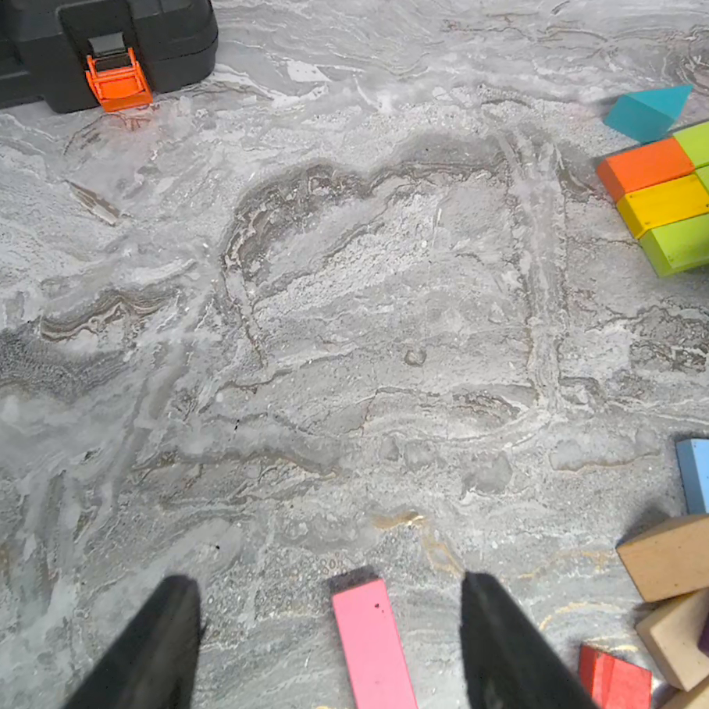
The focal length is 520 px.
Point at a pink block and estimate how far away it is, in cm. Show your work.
Location: (375, 657)
Endpoints: (345, 660), (403, 645)
Size in pixels = √((403 - 345)² + (660 - 645)²) = 60 px
Physical size ≈ 3.0 cm
Depth = focal length · physical size / size in pixels = 520 · 3.0 / 60 = 26.0 cm
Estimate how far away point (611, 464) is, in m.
0.312
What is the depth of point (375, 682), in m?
0.257
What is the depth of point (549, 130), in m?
0.405
